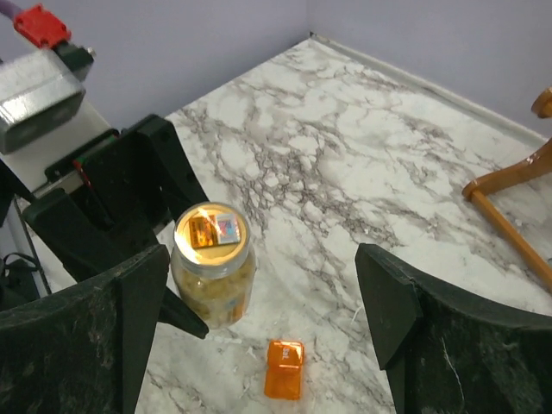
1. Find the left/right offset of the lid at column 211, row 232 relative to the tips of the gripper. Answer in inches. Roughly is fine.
Left: 1 inch
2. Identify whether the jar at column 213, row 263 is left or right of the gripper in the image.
Left
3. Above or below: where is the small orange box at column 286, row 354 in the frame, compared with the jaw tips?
Below
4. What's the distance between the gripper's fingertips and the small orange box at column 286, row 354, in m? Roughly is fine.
~0.26 meters
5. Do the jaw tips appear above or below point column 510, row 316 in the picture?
Above
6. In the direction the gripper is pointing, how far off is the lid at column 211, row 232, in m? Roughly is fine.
~0.02 meters
